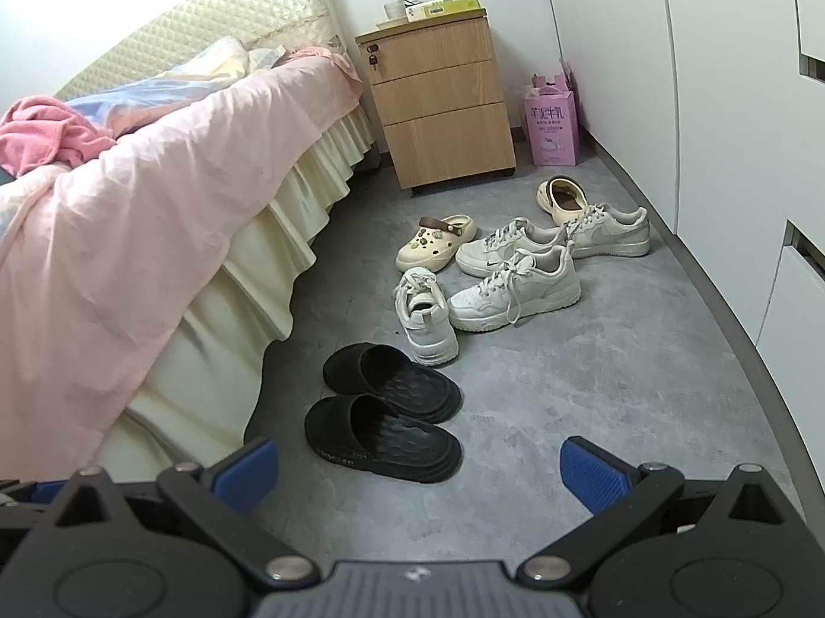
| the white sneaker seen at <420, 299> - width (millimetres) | 88 |
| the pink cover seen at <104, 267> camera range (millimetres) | 421 |
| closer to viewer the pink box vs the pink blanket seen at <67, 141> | pink blanket |
